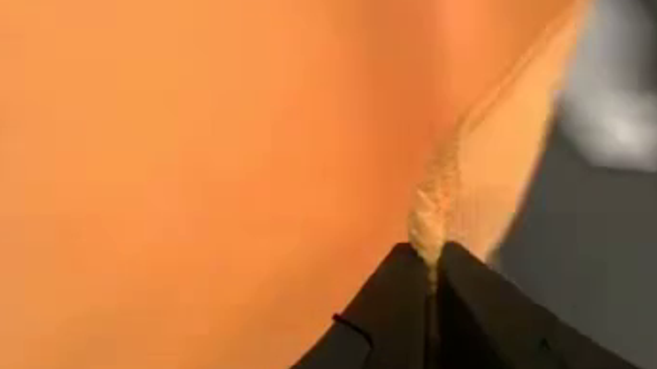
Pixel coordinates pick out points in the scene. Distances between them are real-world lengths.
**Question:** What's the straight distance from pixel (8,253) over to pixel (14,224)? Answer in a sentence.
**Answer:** Pixel (8,253) and pixel (14,224) sit about 8 millimeters from each other.

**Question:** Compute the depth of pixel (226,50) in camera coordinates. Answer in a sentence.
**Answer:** Looking through the camera, pixel (226,50) is about 239 millimeters away.

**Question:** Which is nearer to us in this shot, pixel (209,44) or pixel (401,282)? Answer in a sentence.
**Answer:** For pixel (209,44) versus pixel (401,282), closer to the camera is pixel (401,282).

